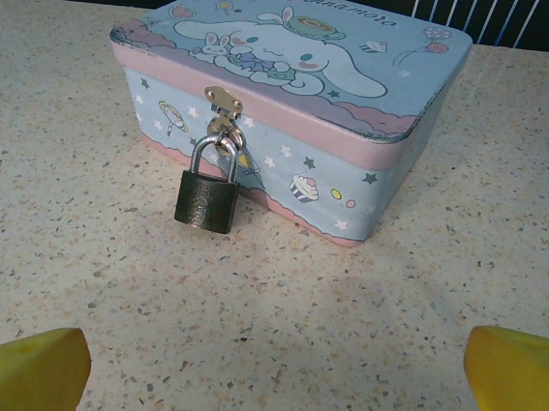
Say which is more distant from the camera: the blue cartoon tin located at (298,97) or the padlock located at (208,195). The padlock is farther.
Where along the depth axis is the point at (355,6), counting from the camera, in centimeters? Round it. That's 24cm.
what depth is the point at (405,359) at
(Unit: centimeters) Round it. It's roughly 17cm from the lens.
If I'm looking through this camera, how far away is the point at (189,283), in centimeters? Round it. About 19cm.
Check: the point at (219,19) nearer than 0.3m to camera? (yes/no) yes
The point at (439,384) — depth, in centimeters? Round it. Maybe 16cm.
